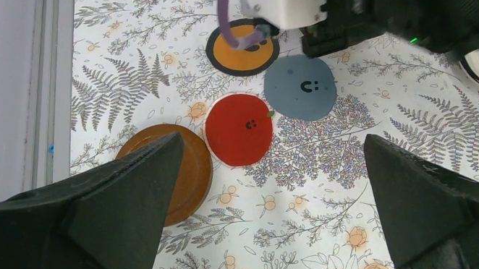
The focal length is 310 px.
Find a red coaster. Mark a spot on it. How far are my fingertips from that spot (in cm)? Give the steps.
Where the fingertips would meet: pixel (271, 141), depth ≈ 14.9 cm
Red coaster: pixel (239, 122), depth ≈ 35.7 cm
Ahead = object depth − fingertip depth = 35.7 − 14.9 = 20.8 cm
Right of the fingertips ≈ -4.0 cm
Down from the fingertips ≈ 0.4 cm
Total distance = √(ahead² + right² + down²) = √(20.8² + (-4.0)² + 0.4²) = 21.2 cm
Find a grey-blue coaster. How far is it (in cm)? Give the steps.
Position in the image: (299, 79)
Edges: (264, 87), (335, 87)
Span in pixels = 335 − 264 = 71 px
Actual span ≈ 8.4 cm
Depth = focal length × actual span ÷ span in pixels = 310 × 8.4 ÷ 71 = 36.7 cm
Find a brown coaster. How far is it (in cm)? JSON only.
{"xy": [192, 185], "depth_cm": 32.7}
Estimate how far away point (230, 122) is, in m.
0.357
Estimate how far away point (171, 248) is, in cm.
31.4
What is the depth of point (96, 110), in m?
0.371
